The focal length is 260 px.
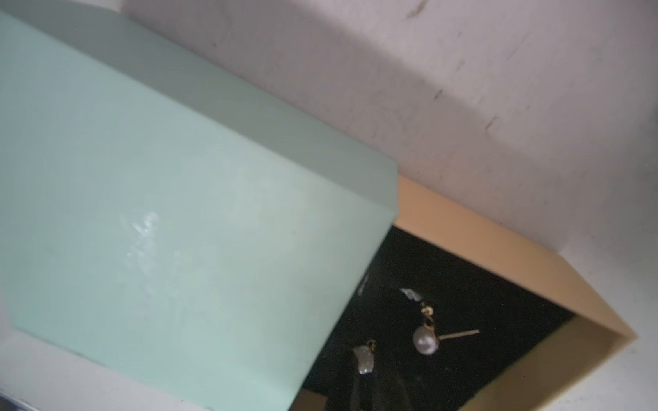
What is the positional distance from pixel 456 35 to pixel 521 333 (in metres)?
0.094

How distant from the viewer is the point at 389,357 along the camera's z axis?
8.2cm

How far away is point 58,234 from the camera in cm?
6.3

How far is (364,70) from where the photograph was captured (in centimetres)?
7.1

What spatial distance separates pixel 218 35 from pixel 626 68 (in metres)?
0.103

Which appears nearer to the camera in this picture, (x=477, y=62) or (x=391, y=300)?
(x=477, y=62)

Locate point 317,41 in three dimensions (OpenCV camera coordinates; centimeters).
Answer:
(-0.3, -4.1, 7.0)

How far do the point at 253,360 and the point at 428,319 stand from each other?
0.199 feet

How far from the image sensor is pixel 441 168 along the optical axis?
77mm

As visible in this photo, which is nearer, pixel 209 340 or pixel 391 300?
pixel 209 340

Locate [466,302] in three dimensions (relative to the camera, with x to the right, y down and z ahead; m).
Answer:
(0.048, 0.032, 0.090)

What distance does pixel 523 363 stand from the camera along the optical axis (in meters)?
0.092

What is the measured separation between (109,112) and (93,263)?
3.7cm

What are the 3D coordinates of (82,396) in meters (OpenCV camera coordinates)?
(-0.164, 0.119, 0.179)

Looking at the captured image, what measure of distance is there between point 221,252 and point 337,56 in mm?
55

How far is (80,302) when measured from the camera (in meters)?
0.072

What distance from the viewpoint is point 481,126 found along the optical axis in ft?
0.233

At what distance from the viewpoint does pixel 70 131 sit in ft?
0.171

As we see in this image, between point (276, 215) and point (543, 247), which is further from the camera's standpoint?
point (543, 247)

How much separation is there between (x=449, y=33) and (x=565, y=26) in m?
0.026

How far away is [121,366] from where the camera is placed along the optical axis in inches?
3.20
